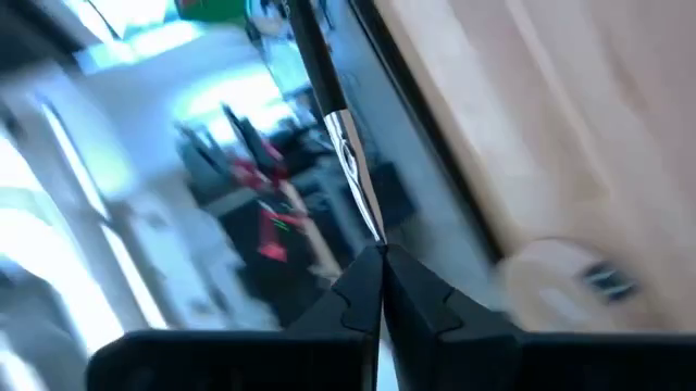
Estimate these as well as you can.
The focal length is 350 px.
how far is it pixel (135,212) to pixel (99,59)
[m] 1.51 m
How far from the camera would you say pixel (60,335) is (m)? 2.68 m
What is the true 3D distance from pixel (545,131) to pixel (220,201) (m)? 3.40 m
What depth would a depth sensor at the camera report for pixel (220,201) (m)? 3.35 m
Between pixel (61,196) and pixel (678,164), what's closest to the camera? pixel (678,164)
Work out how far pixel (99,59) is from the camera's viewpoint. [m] 3.31 m
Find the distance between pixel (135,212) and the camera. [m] 3.21 m
